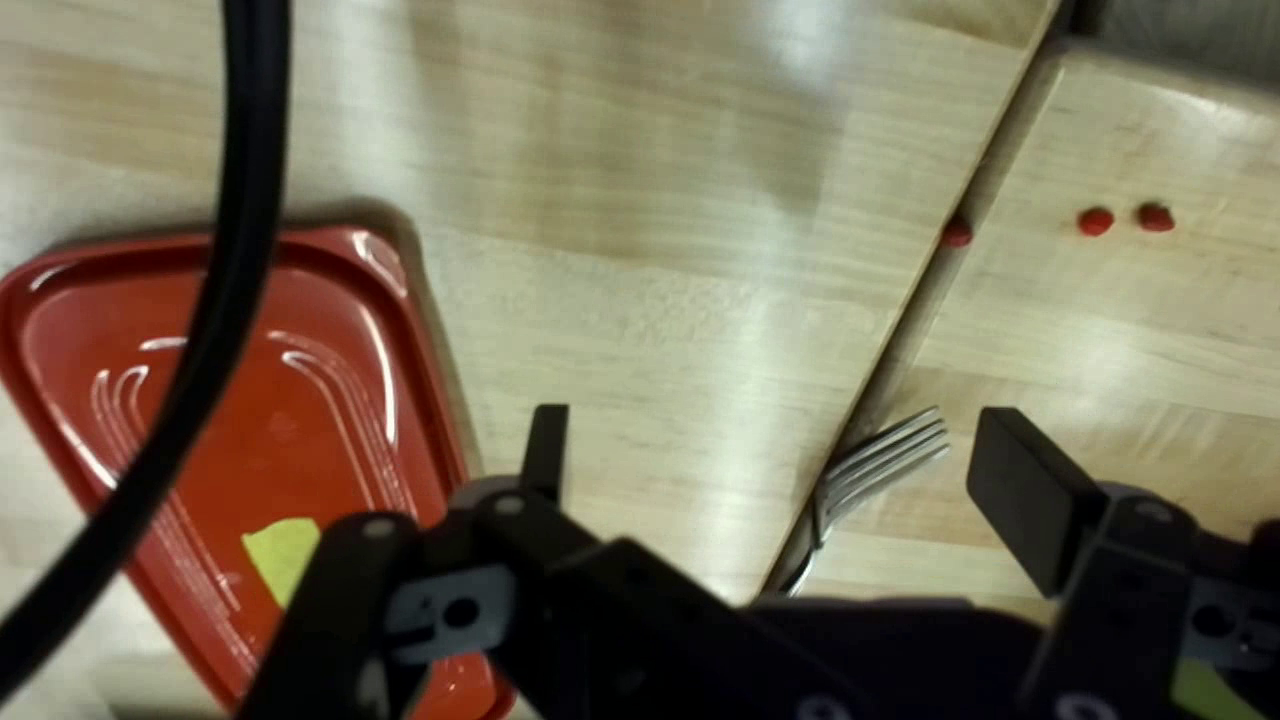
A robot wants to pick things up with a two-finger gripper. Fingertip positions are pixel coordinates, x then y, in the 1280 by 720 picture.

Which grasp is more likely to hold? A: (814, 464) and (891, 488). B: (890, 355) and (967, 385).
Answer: A

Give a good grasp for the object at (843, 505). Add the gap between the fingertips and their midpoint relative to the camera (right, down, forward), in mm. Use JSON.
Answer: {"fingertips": [[818, 454], [901, 484]], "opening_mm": 38, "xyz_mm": [78, 38, 262]}

